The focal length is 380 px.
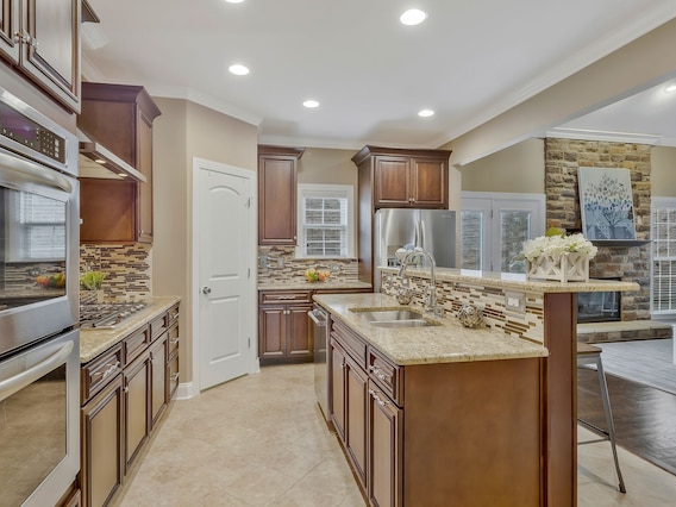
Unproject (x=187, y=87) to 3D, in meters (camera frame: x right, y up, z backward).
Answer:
(-1.34, 1.47, -3.33)

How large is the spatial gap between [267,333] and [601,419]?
3114mm

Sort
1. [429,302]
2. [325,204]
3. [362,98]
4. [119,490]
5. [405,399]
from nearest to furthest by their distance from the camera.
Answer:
[405,399] → [119,490] → [429,302] → [362,98] → [325,204]

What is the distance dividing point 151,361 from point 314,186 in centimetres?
317

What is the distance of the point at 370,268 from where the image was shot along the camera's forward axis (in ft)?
15.4

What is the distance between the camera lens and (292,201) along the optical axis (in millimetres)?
4531

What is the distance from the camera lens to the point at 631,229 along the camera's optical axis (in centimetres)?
608

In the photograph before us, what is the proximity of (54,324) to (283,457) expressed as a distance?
1.77m

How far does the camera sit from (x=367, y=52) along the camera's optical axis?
112 inches

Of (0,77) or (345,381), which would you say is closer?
(0,77)

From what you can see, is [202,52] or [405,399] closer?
[405,399]

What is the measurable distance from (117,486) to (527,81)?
410 centimetres

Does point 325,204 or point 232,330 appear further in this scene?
point 325,204

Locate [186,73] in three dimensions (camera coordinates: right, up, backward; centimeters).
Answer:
(-125, 148, -309)

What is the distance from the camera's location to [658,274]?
6.57 m

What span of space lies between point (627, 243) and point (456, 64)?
4835 millimetres

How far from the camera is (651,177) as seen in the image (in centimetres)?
644

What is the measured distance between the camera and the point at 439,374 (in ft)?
5.25

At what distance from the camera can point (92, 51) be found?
273 centimetres

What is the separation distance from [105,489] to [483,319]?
6.81 ft

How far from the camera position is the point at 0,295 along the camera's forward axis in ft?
3.07

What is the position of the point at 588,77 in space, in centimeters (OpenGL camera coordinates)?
(187, 131, -294)

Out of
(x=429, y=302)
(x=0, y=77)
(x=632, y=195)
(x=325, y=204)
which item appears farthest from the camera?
(x=632, y=195)
